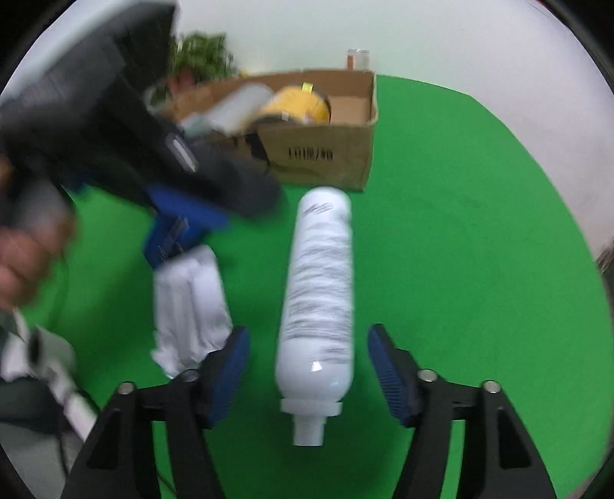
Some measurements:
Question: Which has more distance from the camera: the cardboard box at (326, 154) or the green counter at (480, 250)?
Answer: The cardboard box.

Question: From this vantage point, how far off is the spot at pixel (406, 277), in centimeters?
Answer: 15.1 centimeters.

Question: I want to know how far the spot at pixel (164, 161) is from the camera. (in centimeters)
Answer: 9.2 centimeters.

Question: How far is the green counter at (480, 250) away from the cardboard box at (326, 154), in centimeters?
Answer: 16.0 centimeters.

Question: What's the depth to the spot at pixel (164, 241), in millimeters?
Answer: 175 millimeters.

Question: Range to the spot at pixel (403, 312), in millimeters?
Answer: 138 millimeters.

